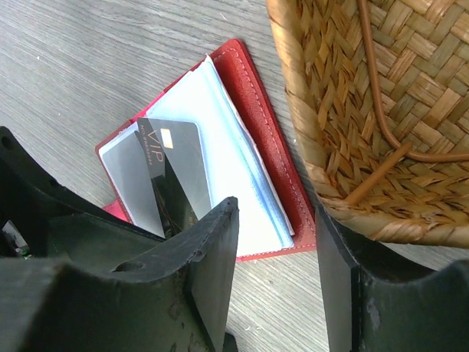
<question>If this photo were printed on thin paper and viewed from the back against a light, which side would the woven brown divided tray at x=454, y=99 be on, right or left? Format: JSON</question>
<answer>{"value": "left"}</answer>
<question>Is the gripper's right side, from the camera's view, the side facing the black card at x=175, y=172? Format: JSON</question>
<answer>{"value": "no"}</answer>
